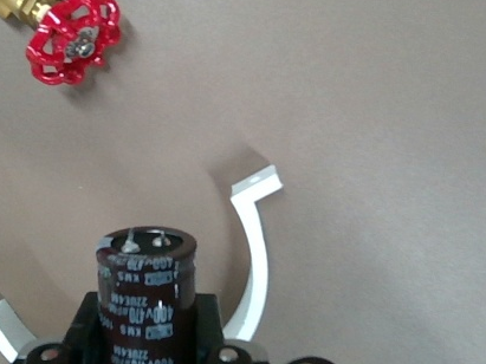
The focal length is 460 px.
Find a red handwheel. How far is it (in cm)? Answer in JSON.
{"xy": [59, 22], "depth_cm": 19.6}
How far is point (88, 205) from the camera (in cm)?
26.0
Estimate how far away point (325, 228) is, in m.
0.252
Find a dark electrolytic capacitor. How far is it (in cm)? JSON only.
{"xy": [143, 310], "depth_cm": 12.6}
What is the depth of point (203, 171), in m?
0.251
